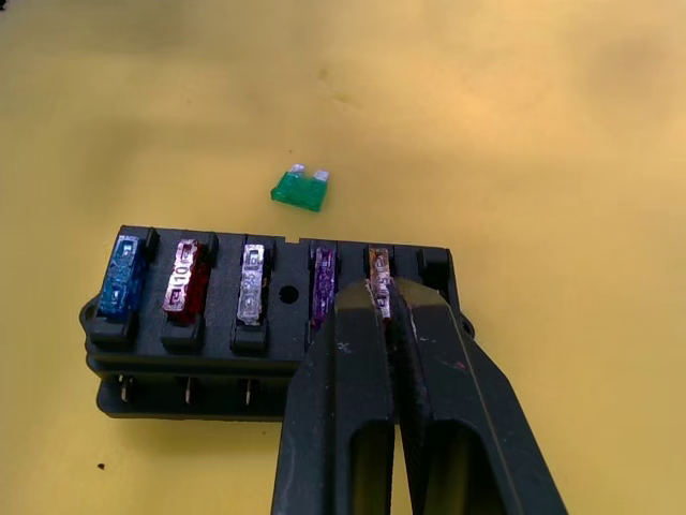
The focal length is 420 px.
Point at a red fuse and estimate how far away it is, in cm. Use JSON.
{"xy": [187, 289], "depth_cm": 10.2}
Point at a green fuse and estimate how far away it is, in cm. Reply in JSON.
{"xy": [298, 190], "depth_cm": 15.0}
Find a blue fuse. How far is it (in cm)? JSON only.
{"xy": [120, 295], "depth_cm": 9.9}
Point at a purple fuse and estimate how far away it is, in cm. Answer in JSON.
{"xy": [325, 258], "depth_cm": 11.6}
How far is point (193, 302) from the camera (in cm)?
10.3
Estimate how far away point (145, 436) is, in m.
0.112
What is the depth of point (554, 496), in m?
0.052
